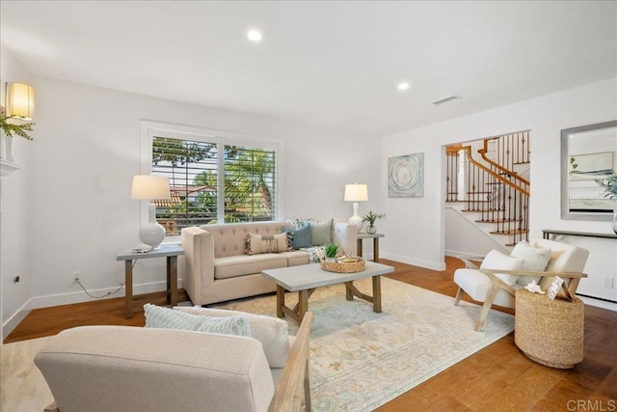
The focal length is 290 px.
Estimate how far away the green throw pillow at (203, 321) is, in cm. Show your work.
Endpoints: (144, 315), (249, 325)
Real span ≈ 36.0 cm
Span in pixels = √((249 − 144)² + (325 − 315)²) = 105 px
Depth = focal length × real span ÷ span in pixels = 290 × 36.0 ÷ 105 = 99.4 cm
